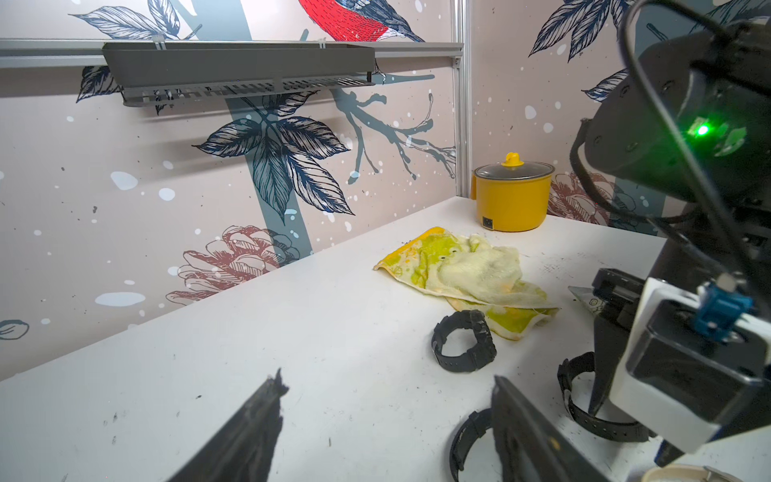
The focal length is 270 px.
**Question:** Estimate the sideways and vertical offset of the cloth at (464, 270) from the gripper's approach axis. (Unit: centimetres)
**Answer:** 14.6 centimetres right, then 18.6 centimetres down.

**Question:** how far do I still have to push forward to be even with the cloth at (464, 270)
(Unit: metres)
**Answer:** 0.350 metres.

